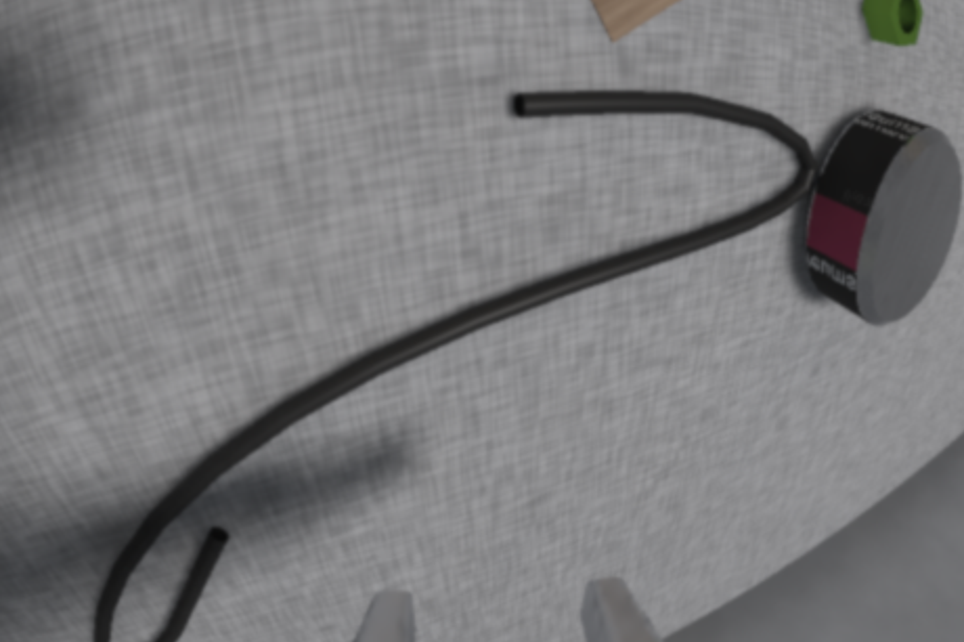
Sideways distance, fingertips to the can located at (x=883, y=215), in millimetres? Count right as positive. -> 140
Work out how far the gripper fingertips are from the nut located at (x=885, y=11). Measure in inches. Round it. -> 9
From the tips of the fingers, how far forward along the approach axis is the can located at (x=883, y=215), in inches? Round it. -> 3
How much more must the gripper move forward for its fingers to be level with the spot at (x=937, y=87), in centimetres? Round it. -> 15
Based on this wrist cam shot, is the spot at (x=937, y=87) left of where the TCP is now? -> No.
